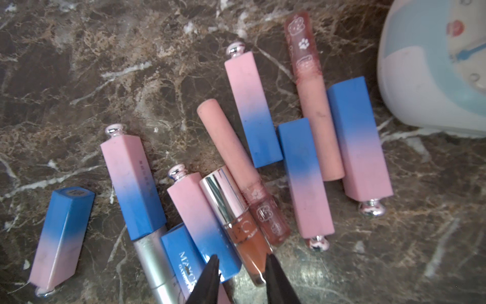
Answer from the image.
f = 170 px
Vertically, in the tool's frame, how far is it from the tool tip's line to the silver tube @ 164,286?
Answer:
Down by 4.1 cm
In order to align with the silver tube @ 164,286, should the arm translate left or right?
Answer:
Left
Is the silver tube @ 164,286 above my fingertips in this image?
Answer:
No
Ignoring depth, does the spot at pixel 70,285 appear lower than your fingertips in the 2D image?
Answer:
Yes
